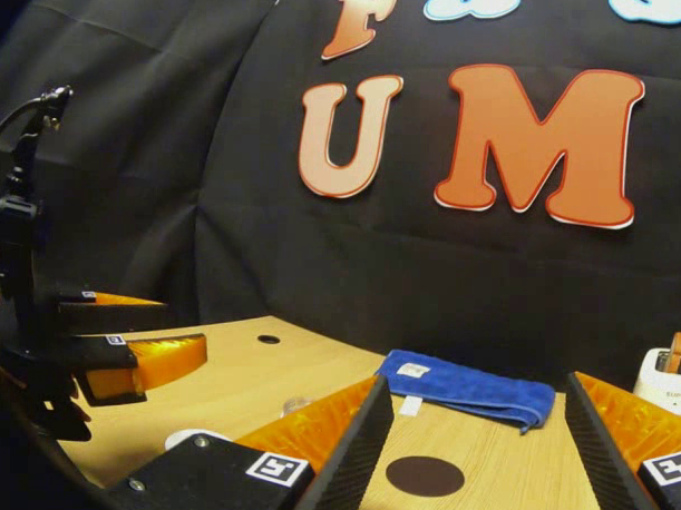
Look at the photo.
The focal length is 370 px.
Q: From the camera's point of view, is the point at (680, 445) or the point at (653, 35) farther away?
A: the point at (653, 35)
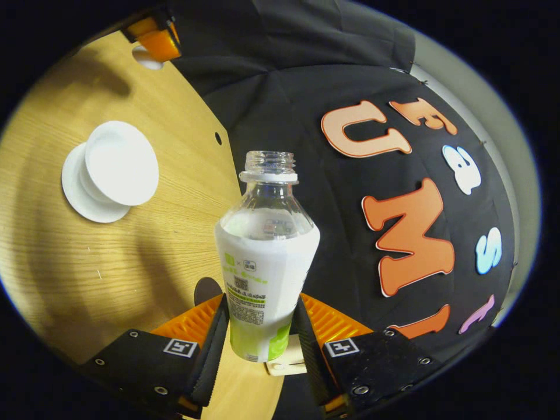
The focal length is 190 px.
Q: From the camera's point of view, is the point at (258, 237) or the point at (265, 345) farther away?
A: the point at (265, 345)
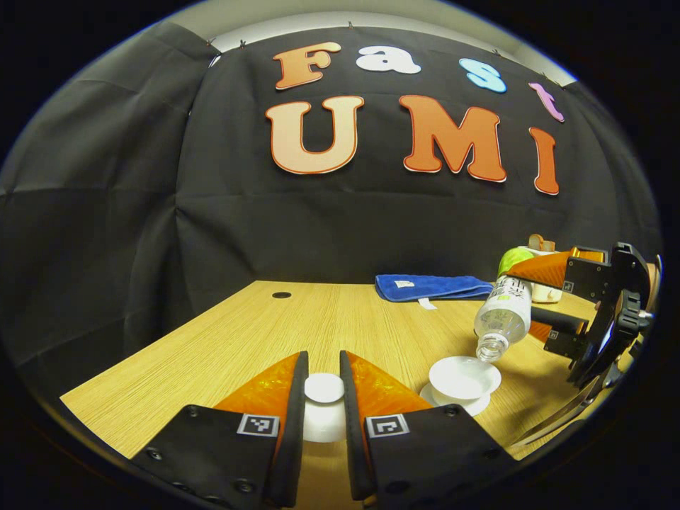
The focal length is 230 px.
Q: From the camera's point of view, is the wooden table at (264, 332) or the point at (438, 188) farther away?
A: the point at (438, 188)
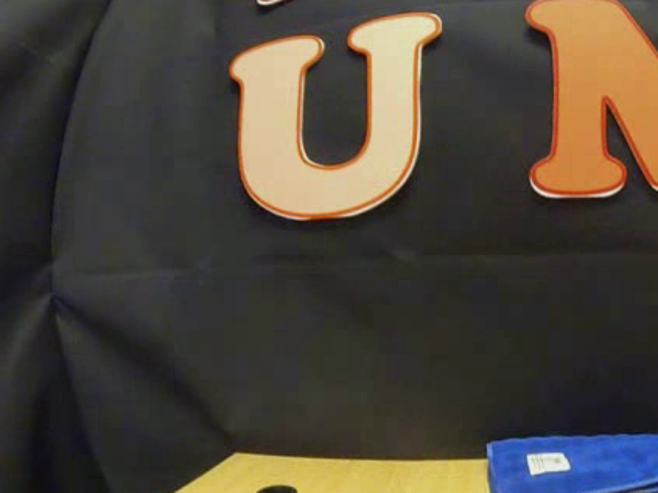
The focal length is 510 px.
Q: From the camera's point of view, is the point at (182, 360) or the point at (492, 182) farther away?
A: the point at (182, 360)
